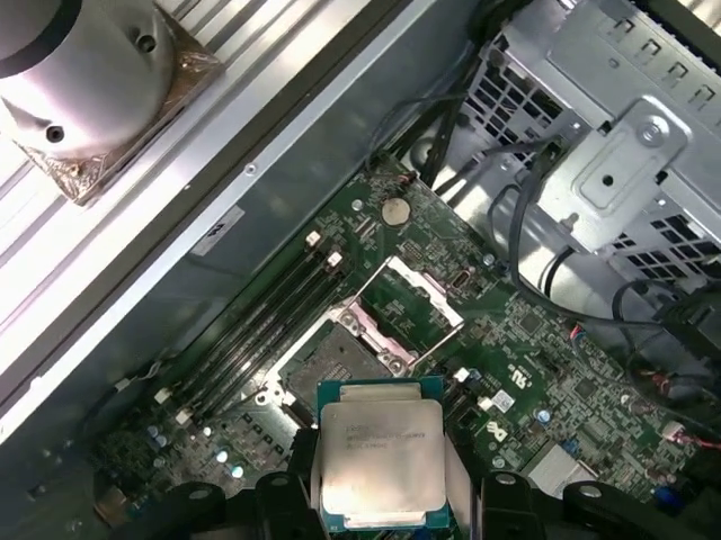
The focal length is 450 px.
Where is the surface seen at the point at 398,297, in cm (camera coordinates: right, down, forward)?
(2.8, 1.6, 31.6)

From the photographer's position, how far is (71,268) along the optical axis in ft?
1.14

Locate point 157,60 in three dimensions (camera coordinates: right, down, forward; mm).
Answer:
(-148, -158, 326)

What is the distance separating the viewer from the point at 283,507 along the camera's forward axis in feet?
0.33

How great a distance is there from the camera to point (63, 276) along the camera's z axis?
0.35 meters

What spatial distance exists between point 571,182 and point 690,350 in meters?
0.13

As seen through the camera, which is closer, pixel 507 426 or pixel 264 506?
pixel 264 506

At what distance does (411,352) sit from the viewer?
12.24 inches

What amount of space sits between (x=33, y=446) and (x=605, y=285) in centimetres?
37.4

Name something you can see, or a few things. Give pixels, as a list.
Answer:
- cpu cover [435,298]

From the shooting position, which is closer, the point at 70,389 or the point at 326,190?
the point at 70,389

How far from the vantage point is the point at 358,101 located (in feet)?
0.74

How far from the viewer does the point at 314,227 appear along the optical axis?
0.32 m

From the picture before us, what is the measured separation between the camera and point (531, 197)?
0.819 ft

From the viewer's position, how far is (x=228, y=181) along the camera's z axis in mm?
172

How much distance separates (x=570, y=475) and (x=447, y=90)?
11.14 inches

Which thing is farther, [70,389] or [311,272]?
[311,272]

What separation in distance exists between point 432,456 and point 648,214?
0.21 meters
